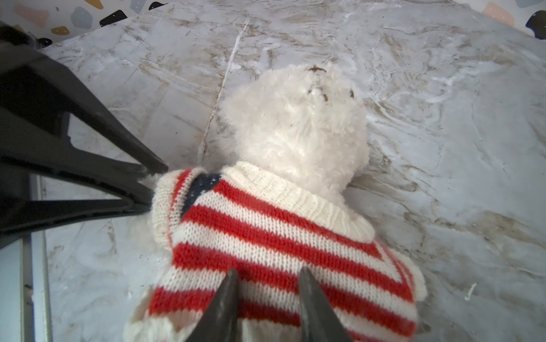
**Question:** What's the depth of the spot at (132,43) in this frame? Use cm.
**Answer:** Roughly 34.0 centimeters.

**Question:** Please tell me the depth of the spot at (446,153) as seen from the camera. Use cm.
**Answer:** Looks like 21.8 centimeters.

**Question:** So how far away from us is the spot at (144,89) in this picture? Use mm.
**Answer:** About 286 millimeters.

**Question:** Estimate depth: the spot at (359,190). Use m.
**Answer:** 0.202 meters or so.

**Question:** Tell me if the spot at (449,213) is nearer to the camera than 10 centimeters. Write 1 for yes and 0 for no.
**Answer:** 0

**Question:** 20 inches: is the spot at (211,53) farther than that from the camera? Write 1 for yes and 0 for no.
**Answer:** 0

